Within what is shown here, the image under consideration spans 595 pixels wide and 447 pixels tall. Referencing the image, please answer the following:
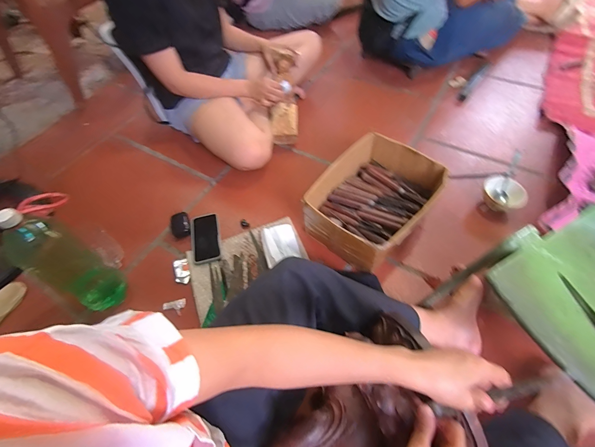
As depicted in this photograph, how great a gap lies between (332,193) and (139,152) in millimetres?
708

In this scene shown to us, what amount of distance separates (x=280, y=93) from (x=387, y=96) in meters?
0.52

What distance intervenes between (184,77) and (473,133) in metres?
1.00

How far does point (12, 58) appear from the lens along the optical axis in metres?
1.24

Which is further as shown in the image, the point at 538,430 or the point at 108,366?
the point at 538,430

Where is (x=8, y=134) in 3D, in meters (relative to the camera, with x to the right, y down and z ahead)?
(-1.021, -0.312, 1.011)

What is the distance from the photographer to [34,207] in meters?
0.51

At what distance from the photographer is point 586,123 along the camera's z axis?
37.07 inches

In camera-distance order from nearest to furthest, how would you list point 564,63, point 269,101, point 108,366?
point 108,366
point 269,101
point 564,63

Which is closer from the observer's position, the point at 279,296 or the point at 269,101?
the point at 279,296

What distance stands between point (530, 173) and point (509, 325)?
0.55m

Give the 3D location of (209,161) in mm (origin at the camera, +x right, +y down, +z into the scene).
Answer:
(-308, -216, 1004)

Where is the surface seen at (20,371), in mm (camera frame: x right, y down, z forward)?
(-155, 83, 160)

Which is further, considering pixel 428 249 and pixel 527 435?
pixel 428 249

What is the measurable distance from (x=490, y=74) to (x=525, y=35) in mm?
352

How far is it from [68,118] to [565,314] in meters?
1.56

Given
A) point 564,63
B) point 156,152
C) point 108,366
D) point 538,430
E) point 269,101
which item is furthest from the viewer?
point 564,63

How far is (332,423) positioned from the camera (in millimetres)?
408

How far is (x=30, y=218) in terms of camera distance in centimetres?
49.1

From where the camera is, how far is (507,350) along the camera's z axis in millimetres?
611

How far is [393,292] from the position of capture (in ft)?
2.30

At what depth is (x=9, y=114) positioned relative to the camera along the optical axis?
102.5 centimetres

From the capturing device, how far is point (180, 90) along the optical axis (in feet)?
3.01
